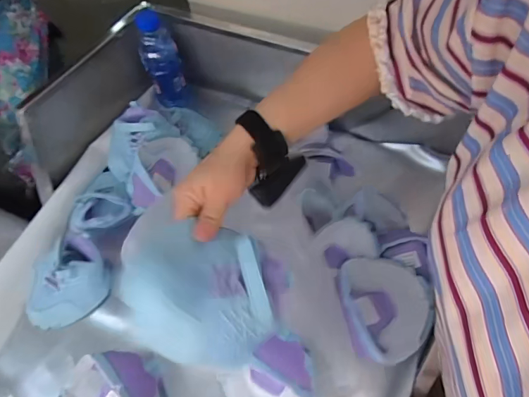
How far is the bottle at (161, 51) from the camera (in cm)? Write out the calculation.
Edges: (142, 9), (181, 106)
Real size ≈ 20.7 cm
Apparent size = √((181 − 142)² + (106 − 9)²) = 105 px
Focal length ≈ 410 px
Depth = focal length × real size / apparent size = 410 × 20.7 / 105 = 80.8 cm
